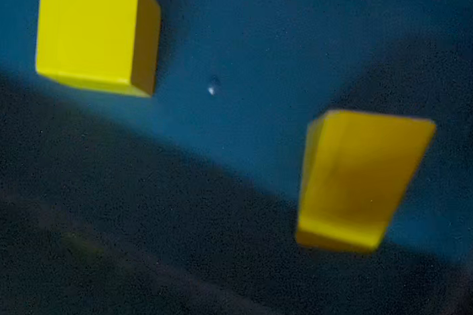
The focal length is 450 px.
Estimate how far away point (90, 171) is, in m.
0.170
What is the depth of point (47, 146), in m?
0.170
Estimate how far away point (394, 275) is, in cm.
16.3
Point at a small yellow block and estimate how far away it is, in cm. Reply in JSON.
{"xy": [364, 152], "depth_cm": 13.3}
